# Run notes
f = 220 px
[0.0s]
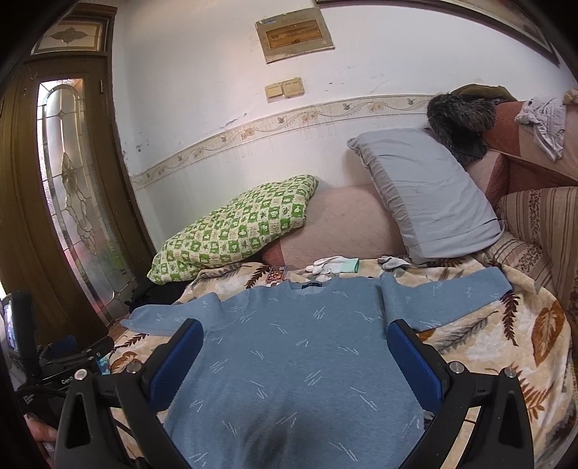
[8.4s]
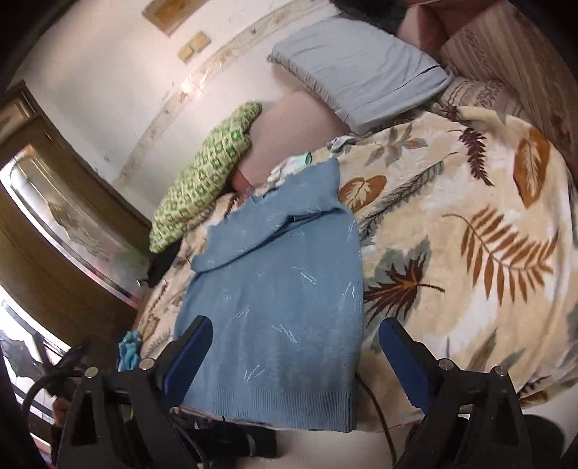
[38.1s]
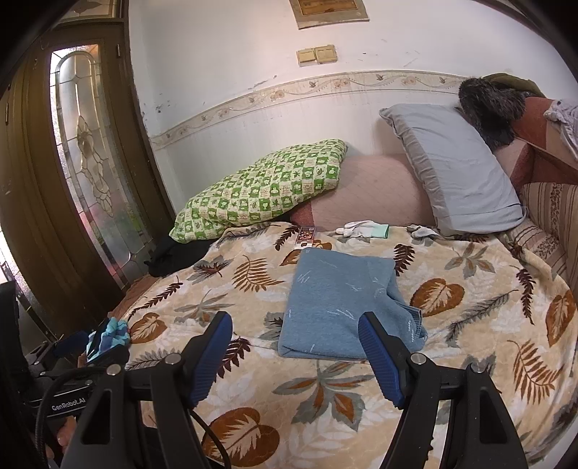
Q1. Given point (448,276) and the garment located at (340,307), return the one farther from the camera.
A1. point (448,276)

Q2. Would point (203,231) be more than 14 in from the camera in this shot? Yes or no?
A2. yes

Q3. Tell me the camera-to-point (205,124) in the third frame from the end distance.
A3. 37.0 in

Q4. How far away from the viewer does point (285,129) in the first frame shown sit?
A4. 35.3 in

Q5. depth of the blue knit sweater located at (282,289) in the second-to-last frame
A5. 14.8 in

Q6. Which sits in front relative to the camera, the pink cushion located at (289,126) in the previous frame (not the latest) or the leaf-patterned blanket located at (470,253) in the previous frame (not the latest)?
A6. the leaf-patterned blanket

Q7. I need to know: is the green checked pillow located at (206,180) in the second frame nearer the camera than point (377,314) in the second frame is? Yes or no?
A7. no

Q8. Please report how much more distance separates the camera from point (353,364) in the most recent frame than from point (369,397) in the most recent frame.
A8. 2.5 in

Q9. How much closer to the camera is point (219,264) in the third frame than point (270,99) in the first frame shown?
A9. 4.9 in

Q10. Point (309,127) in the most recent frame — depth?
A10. 35.4 in

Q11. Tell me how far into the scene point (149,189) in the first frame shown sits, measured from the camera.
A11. 46.4 in

